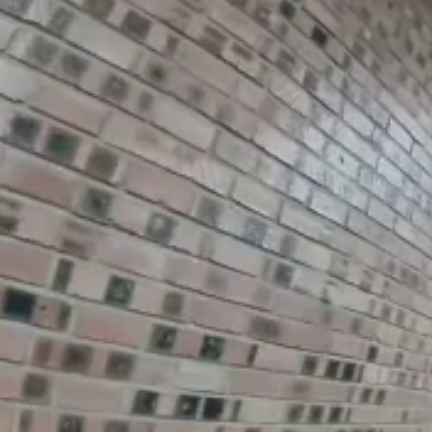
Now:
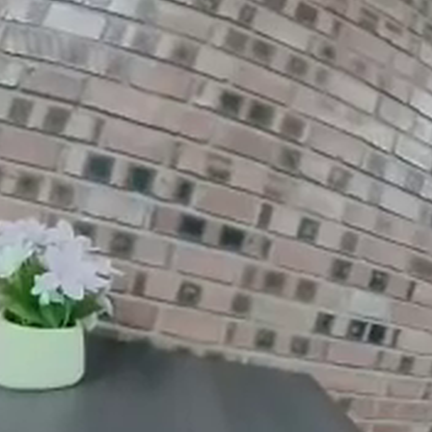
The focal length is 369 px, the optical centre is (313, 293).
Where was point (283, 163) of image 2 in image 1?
[88, 208]
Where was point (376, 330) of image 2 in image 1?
[212, 404]
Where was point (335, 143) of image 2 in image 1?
[156, 184]
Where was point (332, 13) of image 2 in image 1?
[169, 28]
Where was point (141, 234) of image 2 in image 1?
out of view
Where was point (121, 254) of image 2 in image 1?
out of view
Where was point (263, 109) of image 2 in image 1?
[66, 139]
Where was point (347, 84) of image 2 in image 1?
[178, 114]
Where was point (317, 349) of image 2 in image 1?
out of view
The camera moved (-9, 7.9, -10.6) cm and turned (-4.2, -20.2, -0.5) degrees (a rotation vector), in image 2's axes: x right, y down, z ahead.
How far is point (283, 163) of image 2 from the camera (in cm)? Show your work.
Match in image 1: (88, 208)
Lens distortion: too large to triangulate
Estimated depth ≈ 69.5 cm
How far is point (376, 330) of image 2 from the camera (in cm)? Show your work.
Match in image 1: (212, 404)
Lens distortion: too large to triangulate
Estimated depth ≈ 84.6 cm
